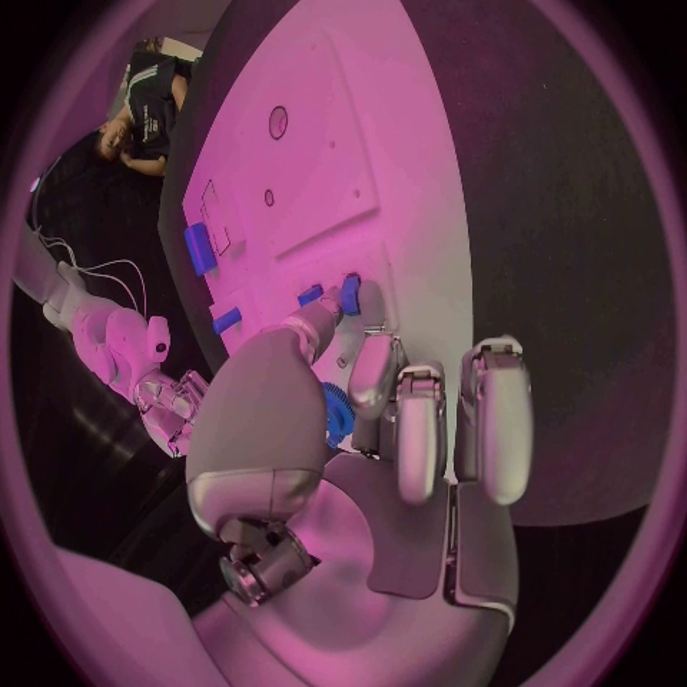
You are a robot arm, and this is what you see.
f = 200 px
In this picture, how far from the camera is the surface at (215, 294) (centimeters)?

29.3 cm

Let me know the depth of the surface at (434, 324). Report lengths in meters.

0.129 m

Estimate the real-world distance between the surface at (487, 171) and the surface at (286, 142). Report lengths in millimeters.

140 mm

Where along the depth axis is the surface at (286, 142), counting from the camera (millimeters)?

116 mm

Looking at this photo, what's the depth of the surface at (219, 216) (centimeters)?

17.5 cm

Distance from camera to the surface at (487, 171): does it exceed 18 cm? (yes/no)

no

